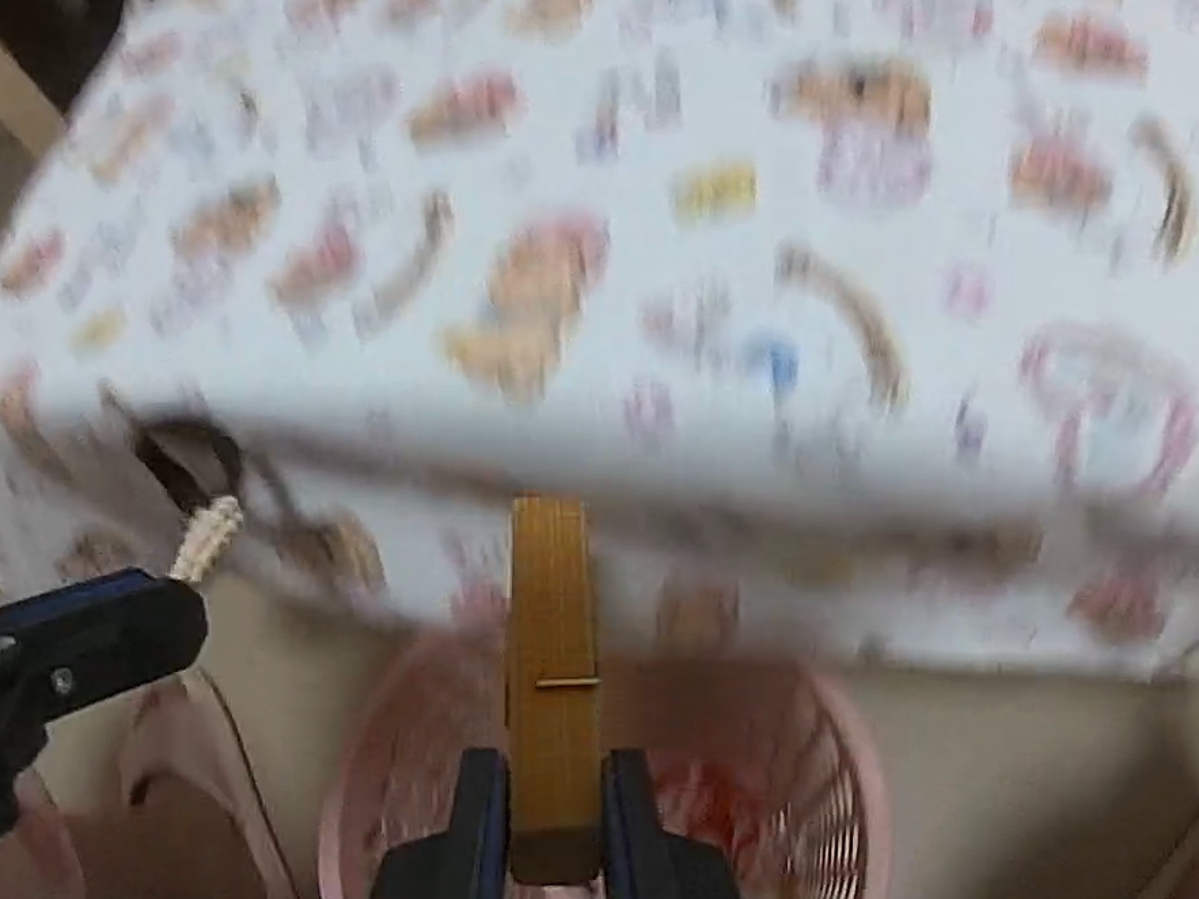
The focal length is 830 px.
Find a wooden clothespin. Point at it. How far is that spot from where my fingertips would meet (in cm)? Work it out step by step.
Where the fingertips would meet: at (559, 787), depth ≈ 12.9 cm
Wooden clothespin: at (554, 735), depth ≈ 12.3 cm
Forward = object depth - fingertip depth = 12.3 - 12.9 = -0.6 cm
Right of the fingertips ≈ -0.1 cm
Down from the fingertips ≈ -1.0 cm
Distance = √(forward² + right² + down²) = √((-0.6)² + (-0.1)² + (-1.0)²) = 1.2 cm
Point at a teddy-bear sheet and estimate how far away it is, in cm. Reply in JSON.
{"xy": [915, 128], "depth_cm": 15.1}
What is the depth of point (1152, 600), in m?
0.144
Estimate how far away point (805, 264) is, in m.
0.143
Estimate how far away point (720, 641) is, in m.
0.220
